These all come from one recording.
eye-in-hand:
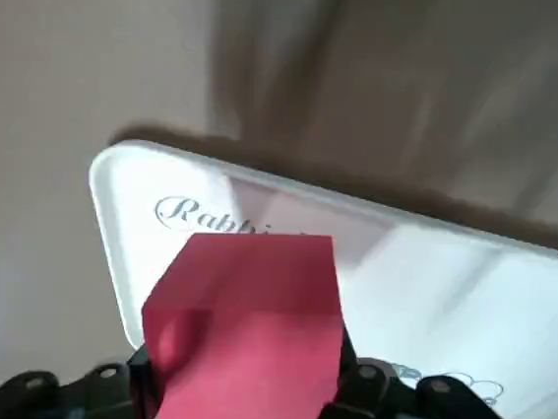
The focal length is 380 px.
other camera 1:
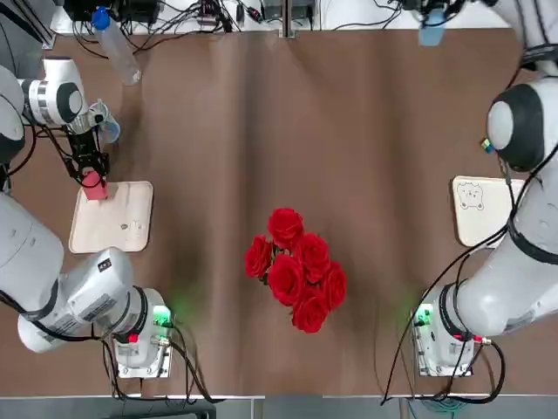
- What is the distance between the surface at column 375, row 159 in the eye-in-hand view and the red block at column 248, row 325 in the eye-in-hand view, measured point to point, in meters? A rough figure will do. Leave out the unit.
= 0.09
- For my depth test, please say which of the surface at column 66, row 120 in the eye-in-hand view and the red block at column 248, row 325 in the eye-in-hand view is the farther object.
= surface at column 66, row 120 in the eye-in-hand view
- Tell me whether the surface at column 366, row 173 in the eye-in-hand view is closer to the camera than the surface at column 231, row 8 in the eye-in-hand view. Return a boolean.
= false
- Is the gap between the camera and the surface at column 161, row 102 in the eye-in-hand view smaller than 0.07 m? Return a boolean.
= false
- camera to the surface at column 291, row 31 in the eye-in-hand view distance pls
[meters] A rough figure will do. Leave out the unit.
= 0.13
